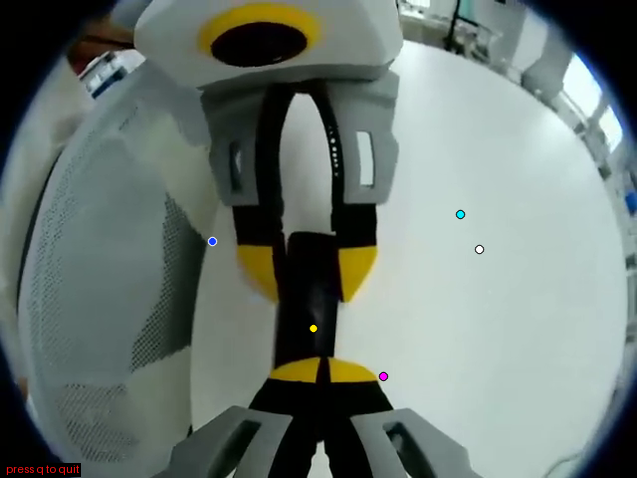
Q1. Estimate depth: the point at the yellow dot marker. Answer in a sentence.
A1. The distance between the lens and the point at the yellow dot marker is 13.1 cm.

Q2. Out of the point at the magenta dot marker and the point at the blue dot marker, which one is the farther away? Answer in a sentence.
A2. Between the point at the blue dot marker and the point at the magenta dot marker, the one that lies farther from the camera is the point at the blue dot marker.

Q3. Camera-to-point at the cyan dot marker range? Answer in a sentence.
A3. In camera coordinates, the point at the cyan dot marker has a depth of 16.7 cm.

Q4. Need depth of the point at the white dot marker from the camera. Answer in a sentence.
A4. The depth of the point at the white dot marker is 15.7 cm.

